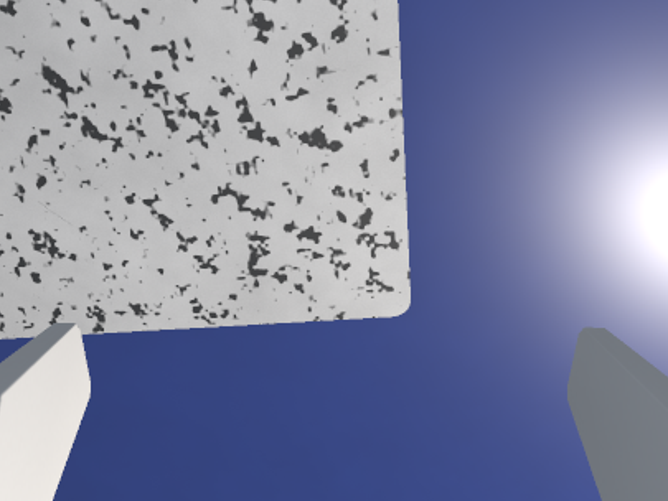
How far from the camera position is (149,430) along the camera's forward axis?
0.420 meters

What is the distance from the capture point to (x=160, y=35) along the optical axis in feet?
1.007

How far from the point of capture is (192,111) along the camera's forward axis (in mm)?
323

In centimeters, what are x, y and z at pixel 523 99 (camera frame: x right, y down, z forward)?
(8.9, -7.1, 31.7)

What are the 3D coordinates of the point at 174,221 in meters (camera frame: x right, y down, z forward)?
(-0.084, -0.015, 0.350)

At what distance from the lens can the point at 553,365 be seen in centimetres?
38.6

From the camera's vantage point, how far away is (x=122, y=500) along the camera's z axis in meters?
0.449

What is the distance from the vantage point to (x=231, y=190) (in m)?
0.340

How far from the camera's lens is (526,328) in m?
0.375

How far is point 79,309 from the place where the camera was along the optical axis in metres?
0.376

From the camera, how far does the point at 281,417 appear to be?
411 mm
